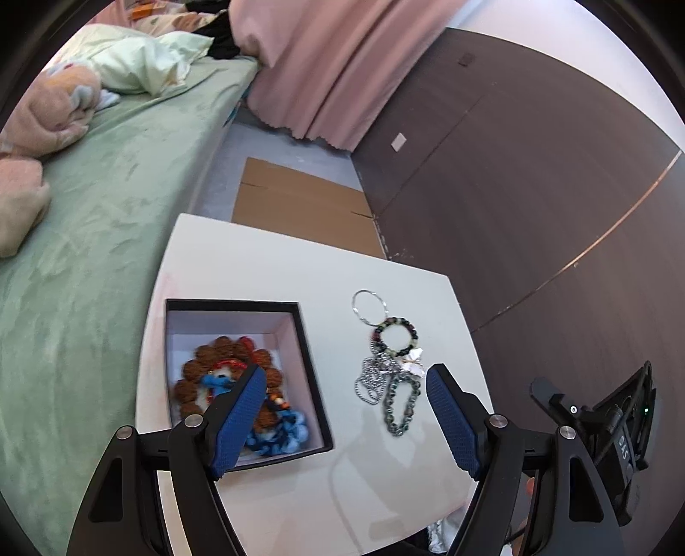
How far do you reckon the white table @ (274, 274) is from the black box @ (292, 371)? Report lengths in centimeters. Use a full sentence. The estimated distance from the black box @ (292, 371) to the white table @ (274, 274) is 11.7 centimeters.
Could you tell me how far apart the spot at (179, 142) and the spot at (353, 449) really are? Report lengths in centimeters. Use a full sentence. Between the spot at (179, 142) and the spot at (353, 449), the distance is 50.0 centimeters.
The spot at (436, 187) is how far from the spot at (479, 335)? Report lengths in centimeters. Use a full sentence. From the spot at (479, 335) to the spot at (436, 187) it is 59.8 centimeters.
